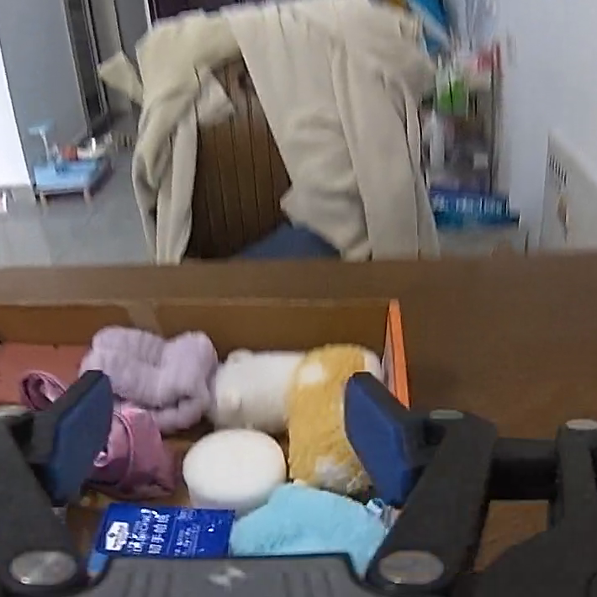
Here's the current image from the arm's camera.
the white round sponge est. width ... 6.0 cm
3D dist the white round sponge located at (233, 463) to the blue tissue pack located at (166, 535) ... 6.1 cm
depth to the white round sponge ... 34.9 cm
